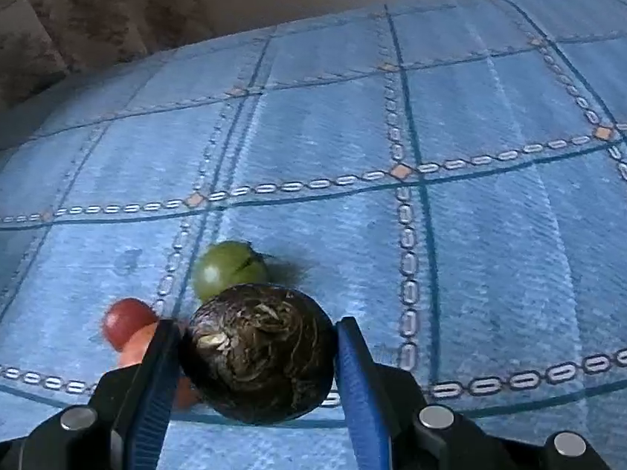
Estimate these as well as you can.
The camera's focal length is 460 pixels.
the depth move for the dark fruit seen at (259, 349) to reach the red tomato seen at (126, 315), relative to the camera, is farther
Which way the blue checked cloth seen at (556, 208) moves to reach the red tomato seen at (126, 315), left or right in the image: left.
Moving the red tomato seen at (126, 315) over to the dark fruit seen at (259, 349) requires a horizontal shift in the frame to the right.
Along the camera's depth axis, the blue checked cloth seen at (556, 208) relative to the dark fruit seen at (259, 349) is farther.
The answer for where the blue checked cloth seen at (556, 208) is vertically in the image relative to the red tomato seen at (126, 315) is up.
For the dark fruit seen at (259, 349) versus the blue checked cloth seen at (556, 208) in the camera frame, the vertical direction is down.
